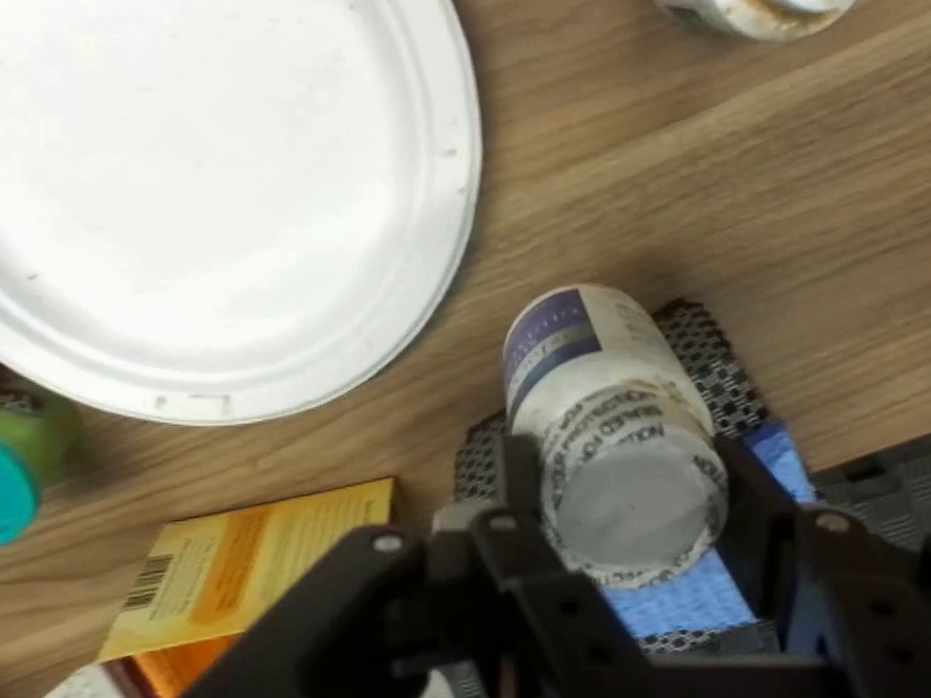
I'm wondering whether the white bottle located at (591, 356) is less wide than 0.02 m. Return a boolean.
false
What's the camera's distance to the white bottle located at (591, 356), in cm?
16.8 cm
